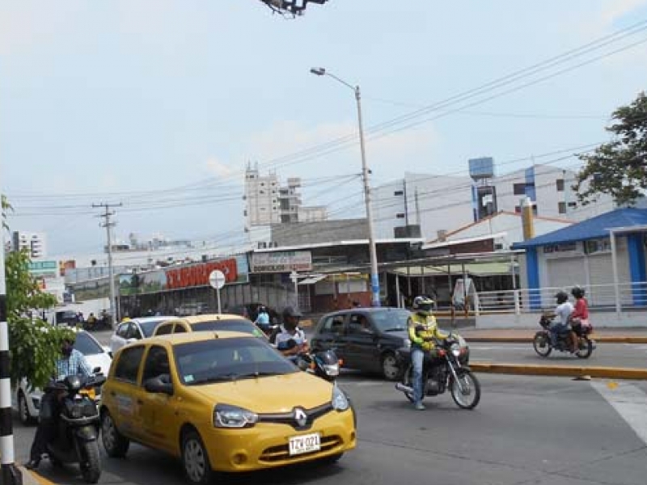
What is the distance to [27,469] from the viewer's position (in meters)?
9.38

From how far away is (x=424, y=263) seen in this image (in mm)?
35831

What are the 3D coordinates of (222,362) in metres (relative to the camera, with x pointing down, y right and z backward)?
(1.29, -1.09, -8.72)

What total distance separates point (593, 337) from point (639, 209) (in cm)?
1001

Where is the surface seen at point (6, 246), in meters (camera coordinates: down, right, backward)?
(0.06, -4.08, -10.45)

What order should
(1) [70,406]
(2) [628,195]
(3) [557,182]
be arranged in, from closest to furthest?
(1) [70,406] < (2) [628,195] < (3) [557,182]

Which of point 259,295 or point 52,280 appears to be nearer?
point 259,295

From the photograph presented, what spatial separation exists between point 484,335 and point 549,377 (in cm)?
1186

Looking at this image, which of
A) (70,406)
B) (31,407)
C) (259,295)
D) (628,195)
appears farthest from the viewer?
(259,295)

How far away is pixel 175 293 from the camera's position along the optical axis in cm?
5958

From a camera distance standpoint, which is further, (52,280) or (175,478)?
(52,280)

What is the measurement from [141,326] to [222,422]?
40.2ft

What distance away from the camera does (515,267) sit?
1679 inches

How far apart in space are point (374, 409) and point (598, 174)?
81.0 feet

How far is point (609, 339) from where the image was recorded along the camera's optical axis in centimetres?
2234

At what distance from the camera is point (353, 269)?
41413 millimetres

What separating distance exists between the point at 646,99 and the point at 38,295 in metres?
29.5

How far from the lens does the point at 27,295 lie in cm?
900

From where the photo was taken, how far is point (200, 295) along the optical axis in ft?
181

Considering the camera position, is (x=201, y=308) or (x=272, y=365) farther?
(x=201, y=308)

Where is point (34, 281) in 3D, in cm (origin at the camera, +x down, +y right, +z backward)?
(44, -324, -908)

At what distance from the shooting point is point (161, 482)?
8.44m

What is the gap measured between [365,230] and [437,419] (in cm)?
5163
